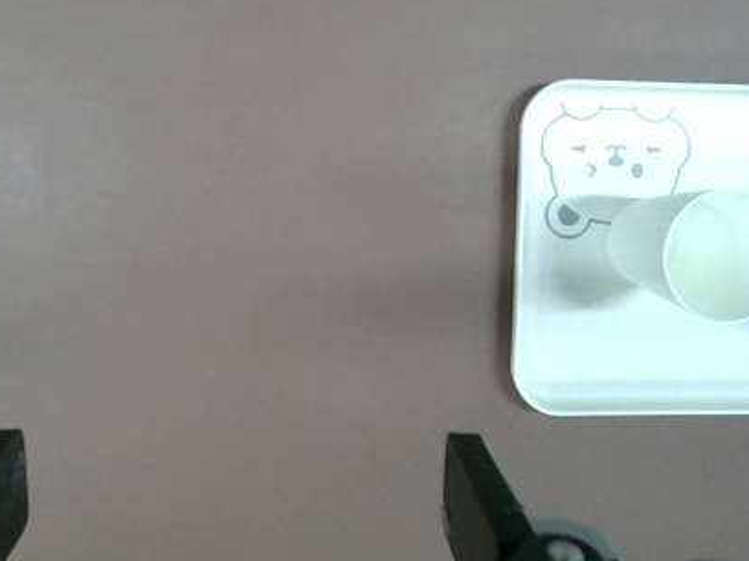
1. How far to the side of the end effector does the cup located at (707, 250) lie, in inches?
Right 11.2 in.
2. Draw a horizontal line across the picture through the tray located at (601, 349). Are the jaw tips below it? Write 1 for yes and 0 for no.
1.
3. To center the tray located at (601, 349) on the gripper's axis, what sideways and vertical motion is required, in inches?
Right 8.9 in, down 2.5 in.
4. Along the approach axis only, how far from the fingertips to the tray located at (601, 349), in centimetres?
Roughly 30.9 cm.
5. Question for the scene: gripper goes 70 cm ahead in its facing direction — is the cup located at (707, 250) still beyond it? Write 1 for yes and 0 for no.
0
